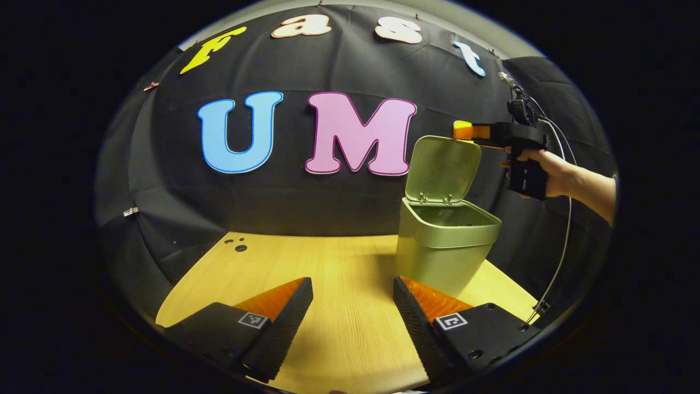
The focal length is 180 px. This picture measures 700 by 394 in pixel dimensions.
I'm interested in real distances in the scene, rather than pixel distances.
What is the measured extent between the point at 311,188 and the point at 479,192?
2.563 ft

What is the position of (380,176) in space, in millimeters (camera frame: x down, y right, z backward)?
(-99, 101, -578)

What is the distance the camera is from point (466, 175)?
0.395 metres

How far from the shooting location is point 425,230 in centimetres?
27.8

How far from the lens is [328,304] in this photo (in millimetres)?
377

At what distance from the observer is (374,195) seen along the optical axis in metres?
0.613

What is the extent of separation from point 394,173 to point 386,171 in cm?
3.0

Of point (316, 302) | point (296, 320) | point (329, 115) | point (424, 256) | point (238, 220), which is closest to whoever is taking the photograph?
point (296, 320)

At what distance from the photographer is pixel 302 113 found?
1.468 feet

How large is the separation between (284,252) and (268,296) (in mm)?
547

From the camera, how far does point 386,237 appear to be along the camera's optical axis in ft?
2.392

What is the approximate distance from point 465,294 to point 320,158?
0.655 m

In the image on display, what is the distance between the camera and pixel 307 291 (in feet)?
0.423

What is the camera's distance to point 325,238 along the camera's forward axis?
0.708 m

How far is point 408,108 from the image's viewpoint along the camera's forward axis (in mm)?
477

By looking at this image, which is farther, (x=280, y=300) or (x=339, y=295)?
(x=339, y=295)

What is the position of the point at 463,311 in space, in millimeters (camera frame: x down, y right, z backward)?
(72, 66, -66)

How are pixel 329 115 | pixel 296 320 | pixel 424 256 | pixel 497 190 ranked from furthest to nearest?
pixel 497 190 > pixel 329 115 > pixel 424 256 > pixel 296 320

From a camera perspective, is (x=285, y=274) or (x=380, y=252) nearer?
(x=285, y=274)

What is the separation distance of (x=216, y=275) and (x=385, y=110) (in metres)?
0.823

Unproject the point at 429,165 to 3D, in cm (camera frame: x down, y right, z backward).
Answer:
(-10.0, 18.8, -38.1)

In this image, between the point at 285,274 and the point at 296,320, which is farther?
the point at 285,274

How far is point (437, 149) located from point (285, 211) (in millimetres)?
541
